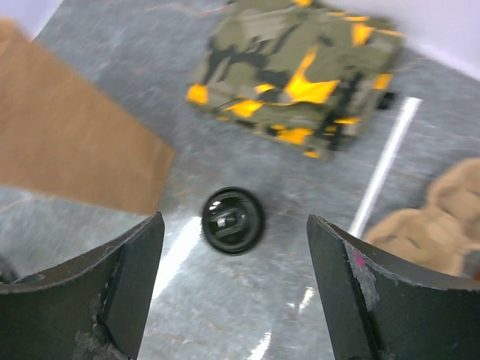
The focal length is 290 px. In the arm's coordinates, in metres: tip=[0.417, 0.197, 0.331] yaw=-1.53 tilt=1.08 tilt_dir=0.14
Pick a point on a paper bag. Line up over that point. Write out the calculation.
Paper bag: pixel (70, 144)
Going straight down, the gripper lands at: (274, 235)
Offset right in the picture ≈ -0.189 m
Offset up in the picture ≈ 0.088 m
Picture right, in the arm's axes = (cos(yaw), sin(yaw)) = (cos(-1.53), sin(-1.53)) = (0.041, -0.999)
Picture up, in the arm's axes = (-sin(yaw), cos(yaw)) = (0.999, 0.041)
Move = offset right × picture right + offset up × picture up = -0.189 × (0.041, -0.999) + 0.088 × (0.999, 0.041) = (0.080, 0.192) m
New position = tip + move = (0.417, 0.197) + (0.080, 0.192) = (0.497, 0.389) m
Length of the move = √(0.080² + 0.192²) = 0.208 m
Lined up already (within 0.02 m)? 0.208 ≥ 0.02, so no
